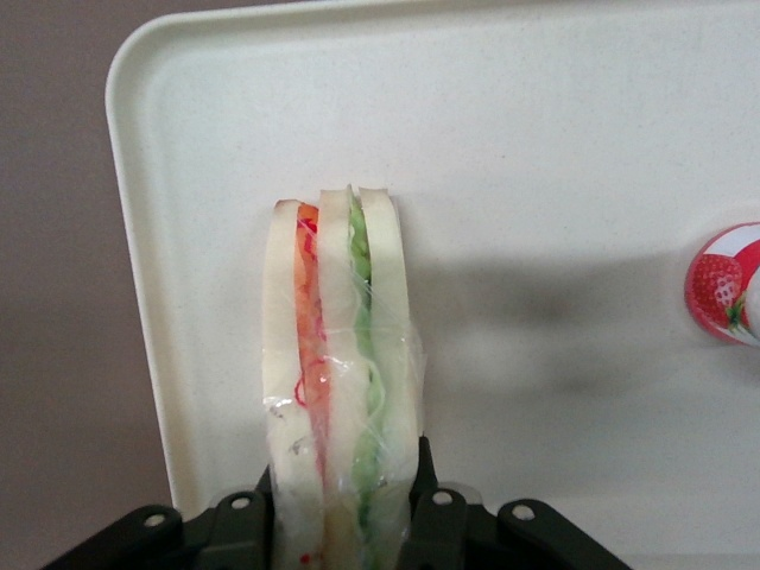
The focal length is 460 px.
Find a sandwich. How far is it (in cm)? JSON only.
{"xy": [341, 369], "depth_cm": 12.9}
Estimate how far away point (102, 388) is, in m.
0.218
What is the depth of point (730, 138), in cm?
17.9
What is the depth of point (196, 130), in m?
0.190
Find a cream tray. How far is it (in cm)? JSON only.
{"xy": [534, 156], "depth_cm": 18.4}
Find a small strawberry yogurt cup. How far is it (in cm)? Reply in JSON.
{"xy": [727, 284], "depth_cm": 16.5}
